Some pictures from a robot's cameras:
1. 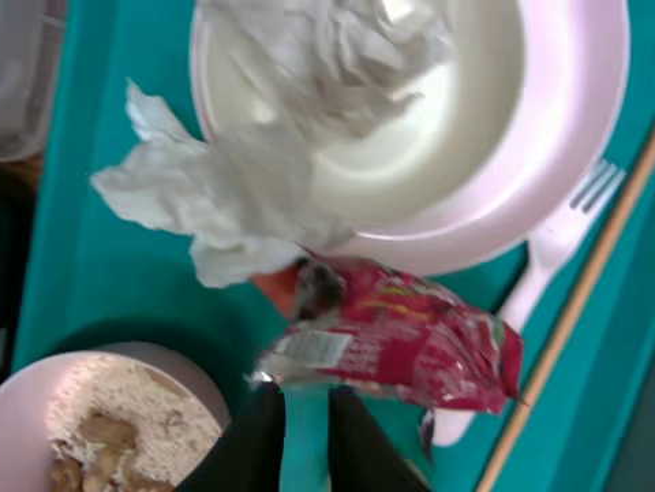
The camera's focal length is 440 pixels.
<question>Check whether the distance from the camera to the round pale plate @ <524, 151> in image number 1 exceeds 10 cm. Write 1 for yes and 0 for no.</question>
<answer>1</answer>
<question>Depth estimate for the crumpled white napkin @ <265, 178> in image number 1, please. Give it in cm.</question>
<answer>14.4</answer>
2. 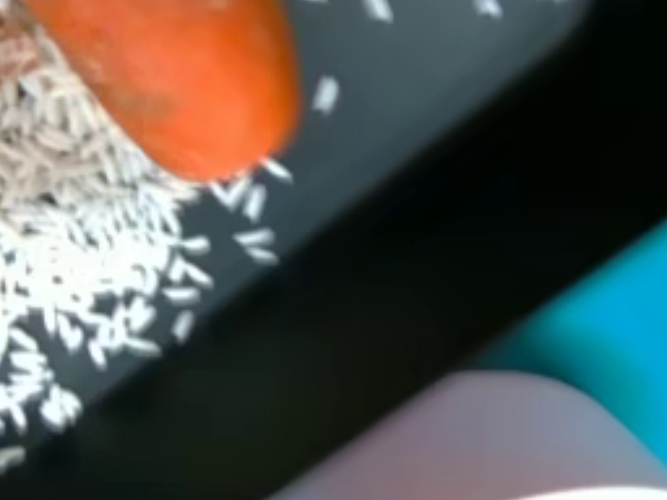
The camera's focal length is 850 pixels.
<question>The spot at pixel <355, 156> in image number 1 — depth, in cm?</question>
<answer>21.3</answer>
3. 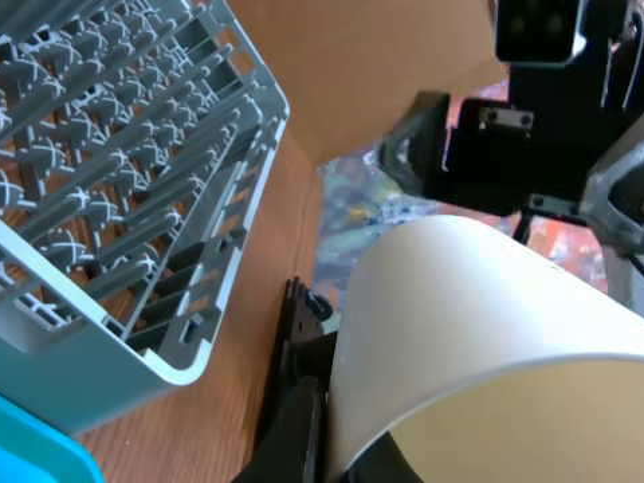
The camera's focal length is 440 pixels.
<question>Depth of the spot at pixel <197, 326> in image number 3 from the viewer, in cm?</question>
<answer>29.3</answer>
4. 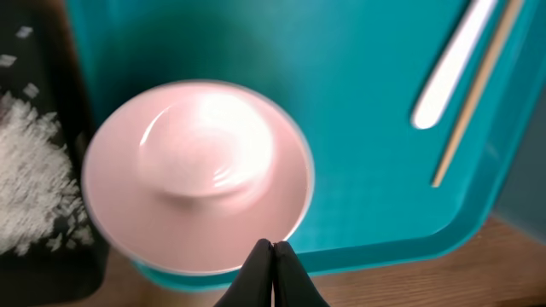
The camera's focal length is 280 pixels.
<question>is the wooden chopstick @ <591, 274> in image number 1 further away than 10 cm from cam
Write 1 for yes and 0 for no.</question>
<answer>1</answer>
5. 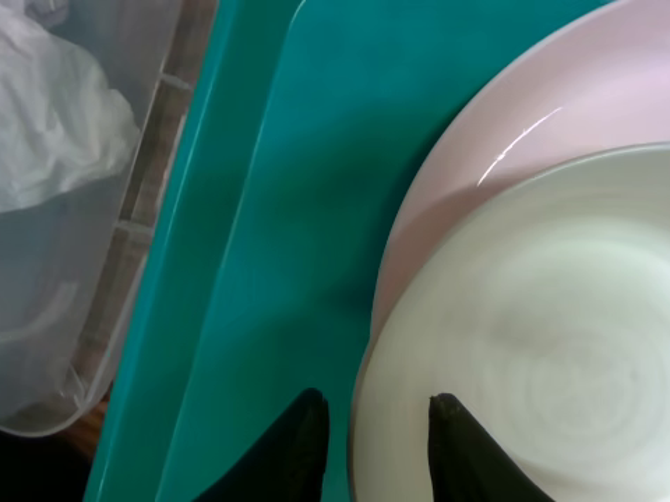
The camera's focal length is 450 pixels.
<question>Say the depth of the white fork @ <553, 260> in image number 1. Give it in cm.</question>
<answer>21.9</answer>
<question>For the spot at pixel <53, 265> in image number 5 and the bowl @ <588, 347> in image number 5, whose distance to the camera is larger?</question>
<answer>spot at pixel <53, 265> in image number 5</answer>
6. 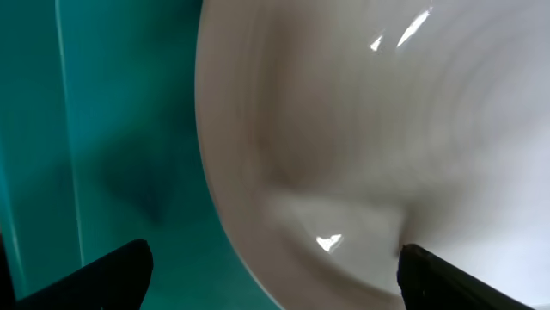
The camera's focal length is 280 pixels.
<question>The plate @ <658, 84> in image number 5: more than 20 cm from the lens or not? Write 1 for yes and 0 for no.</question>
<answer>0</answer>
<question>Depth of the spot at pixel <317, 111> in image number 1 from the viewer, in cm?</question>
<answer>17.9</answer>
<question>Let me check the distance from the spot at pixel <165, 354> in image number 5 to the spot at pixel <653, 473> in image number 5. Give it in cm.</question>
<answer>14.5</answer>
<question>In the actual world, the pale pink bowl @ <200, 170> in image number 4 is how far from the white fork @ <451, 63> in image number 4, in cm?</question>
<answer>18.4</answer>
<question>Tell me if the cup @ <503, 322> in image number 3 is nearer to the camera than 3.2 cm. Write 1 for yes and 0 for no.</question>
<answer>0</answer>
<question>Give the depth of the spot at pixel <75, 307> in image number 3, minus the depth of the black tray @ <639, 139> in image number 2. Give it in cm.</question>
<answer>6.6</answer>
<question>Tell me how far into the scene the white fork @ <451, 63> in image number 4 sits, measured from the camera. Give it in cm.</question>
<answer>18.7</answer>
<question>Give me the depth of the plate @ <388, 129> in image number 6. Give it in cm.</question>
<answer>8.7</answer>
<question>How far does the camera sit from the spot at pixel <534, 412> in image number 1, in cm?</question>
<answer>23.8</answer>
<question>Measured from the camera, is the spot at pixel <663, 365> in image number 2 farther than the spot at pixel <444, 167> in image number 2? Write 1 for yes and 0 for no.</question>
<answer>1</answer>
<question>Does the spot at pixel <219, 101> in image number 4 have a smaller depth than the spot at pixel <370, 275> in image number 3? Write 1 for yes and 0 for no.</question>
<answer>0</answer>
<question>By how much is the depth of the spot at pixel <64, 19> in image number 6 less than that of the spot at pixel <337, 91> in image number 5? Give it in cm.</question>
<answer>5.4</answer>
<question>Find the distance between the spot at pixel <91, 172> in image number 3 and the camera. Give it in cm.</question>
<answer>28.3</answer>
